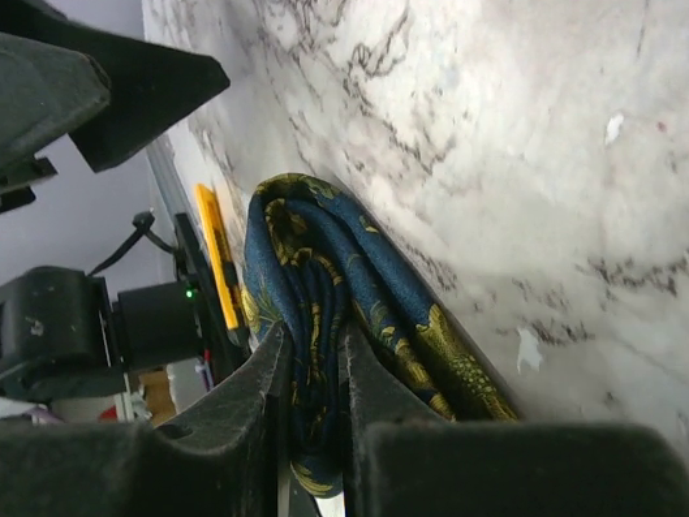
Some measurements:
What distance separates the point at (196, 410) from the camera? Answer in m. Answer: about 0.083 meters
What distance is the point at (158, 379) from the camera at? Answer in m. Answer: about 2.444 meters
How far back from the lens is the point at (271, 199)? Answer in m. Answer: about 0.154 meters
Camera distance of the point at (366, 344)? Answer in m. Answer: about 0.121 meters
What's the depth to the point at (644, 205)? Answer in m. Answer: about 0.072 meters
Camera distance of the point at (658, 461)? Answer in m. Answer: about 0.031 meters
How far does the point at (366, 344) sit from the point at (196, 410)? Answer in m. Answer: about 0.048 meters
